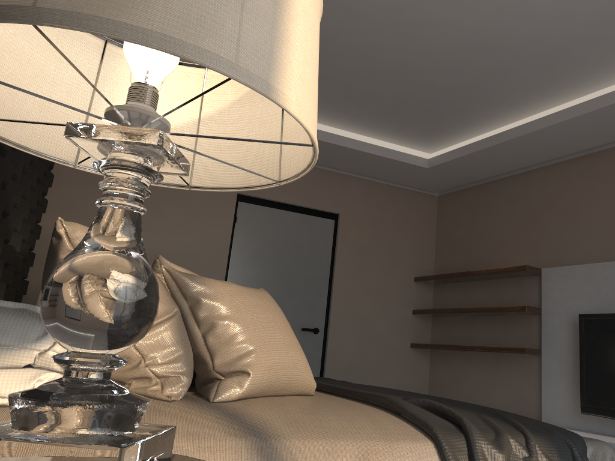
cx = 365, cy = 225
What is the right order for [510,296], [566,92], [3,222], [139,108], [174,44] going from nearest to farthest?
[174,44] → [139,108] → [3,222] → [566,92] → [510,296]

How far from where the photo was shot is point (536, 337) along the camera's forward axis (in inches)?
170

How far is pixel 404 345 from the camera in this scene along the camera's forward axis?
16.9ft

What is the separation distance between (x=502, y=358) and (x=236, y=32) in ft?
14.5

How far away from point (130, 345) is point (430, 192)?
5121 millimetres

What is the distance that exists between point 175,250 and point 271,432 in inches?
134

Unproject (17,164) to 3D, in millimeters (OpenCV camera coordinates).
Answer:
(-1699, -295, 2576)

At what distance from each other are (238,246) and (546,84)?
9.30 feet

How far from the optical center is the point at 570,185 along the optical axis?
434cm

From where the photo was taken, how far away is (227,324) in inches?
61.2

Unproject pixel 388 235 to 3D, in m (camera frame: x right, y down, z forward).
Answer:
(0.23, 0.10, 5.30)

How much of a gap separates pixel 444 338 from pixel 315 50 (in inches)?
186

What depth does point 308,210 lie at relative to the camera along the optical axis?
16.4 feet

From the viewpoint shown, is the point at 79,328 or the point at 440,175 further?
the point at 440,175

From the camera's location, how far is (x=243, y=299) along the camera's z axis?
5.43 ft

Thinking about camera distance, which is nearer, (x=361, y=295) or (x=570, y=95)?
(x=570, y=95)

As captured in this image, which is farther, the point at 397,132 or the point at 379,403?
the point at 397,132

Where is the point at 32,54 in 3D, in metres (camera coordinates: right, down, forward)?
(-0.49, -0.25, 0.77)

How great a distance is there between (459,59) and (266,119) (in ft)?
9.21

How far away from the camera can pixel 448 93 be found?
12.7 feet

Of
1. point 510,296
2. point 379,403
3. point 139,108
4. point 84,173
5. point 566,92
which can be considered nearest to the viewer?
point 139,108

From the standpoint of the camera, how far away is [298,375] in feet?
5.57

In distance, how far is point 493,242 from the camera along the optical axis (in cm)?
488
